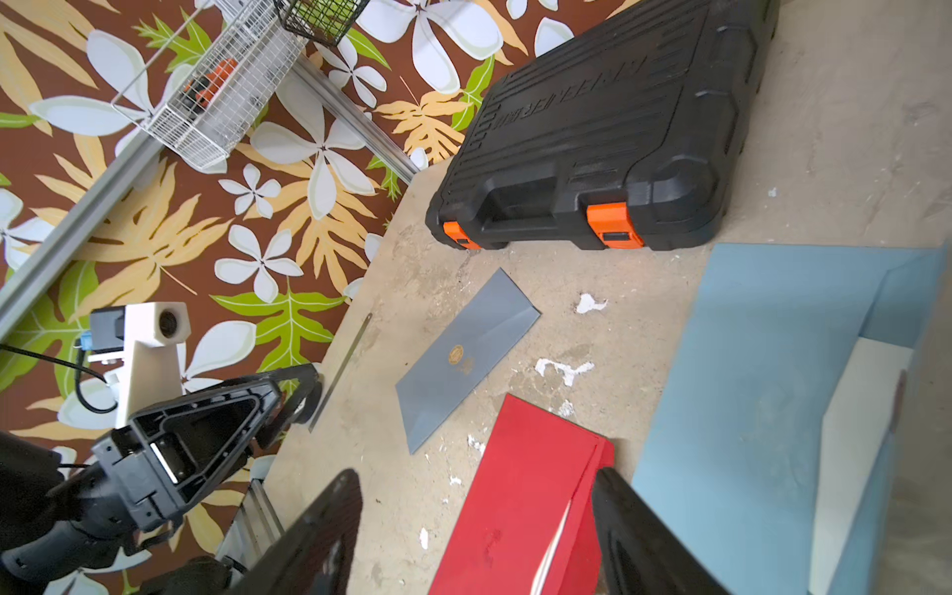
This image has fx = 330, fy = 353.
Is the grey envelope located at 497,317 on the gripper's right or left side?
Right.
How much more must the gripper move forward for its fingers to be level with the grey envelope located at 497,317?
29.2cm.
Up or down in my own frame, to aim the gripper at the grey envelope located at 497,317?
Down.
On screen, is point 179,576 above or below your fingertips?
Below.
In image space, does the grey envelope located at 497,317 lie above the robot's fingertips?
Yes.
